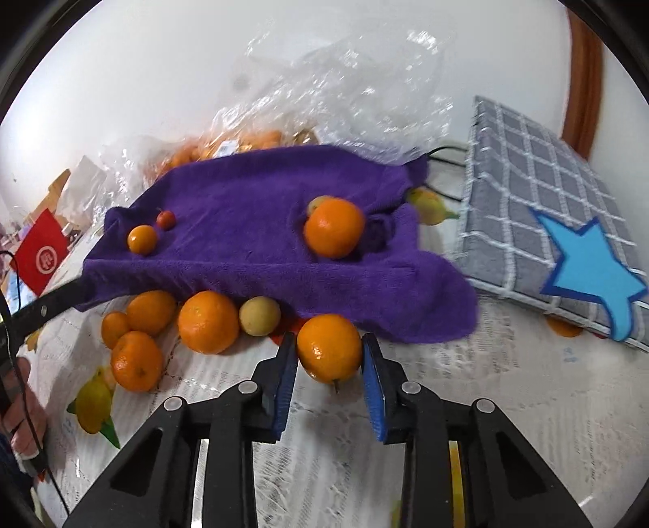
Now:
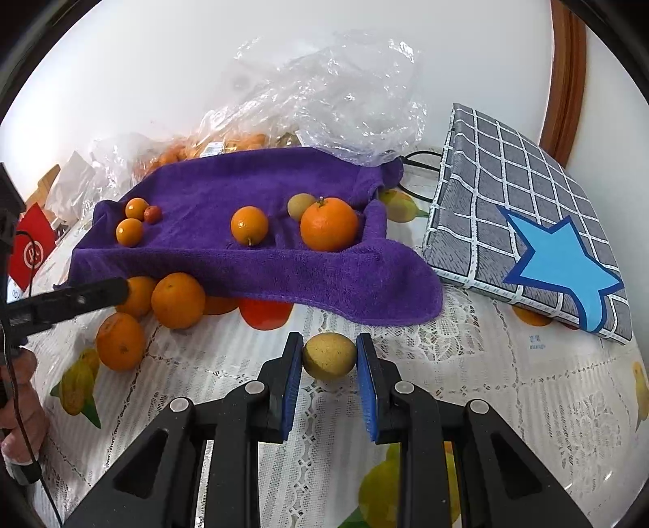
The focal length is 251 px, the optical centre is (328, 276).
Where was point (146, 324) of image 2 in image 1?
[163, 342]
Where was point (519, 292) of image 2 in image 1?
[554, 303]
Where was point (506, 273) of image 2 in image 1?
[542, 284]
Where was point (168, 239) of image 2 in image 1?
[183, 247]
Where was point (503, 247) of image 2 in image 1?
[536, 252]
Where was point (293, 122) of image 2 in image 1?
[310, 117]
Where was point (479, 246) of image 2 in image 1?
[514, 253]
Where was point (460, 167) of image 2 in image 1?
[490, 164]
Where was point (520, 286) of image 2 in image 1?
[555, 297]
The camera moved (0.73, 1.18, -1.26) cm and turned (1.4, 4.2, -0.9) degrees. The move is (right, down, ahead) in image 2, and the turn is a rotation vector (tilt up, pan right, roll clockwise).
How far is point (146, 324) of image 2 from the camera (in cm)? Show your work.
Match in image 1: (163, 342)
Lens distortion: too large to triangulate
Estimated depth ≈ 15.2 cm
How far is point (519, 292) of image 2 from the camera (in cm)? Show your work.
Match in image 1: (554, 303)
Lens distortion: too large to triangulate
Estimated depth ≈ 13.5 cm
